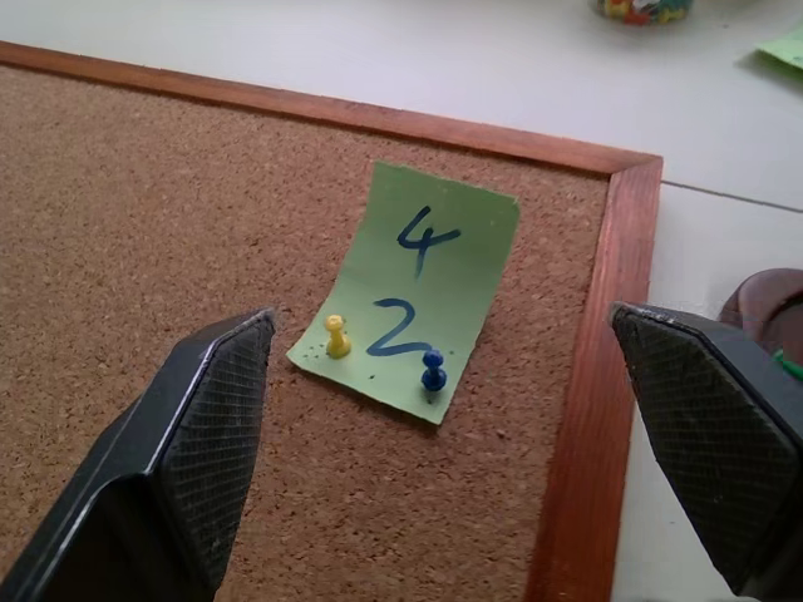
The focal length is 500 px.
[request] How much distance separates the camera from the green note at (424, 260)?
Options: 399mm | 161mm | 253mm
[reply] 161mm
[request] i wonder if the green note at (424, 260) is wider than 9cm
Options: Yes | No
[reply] No
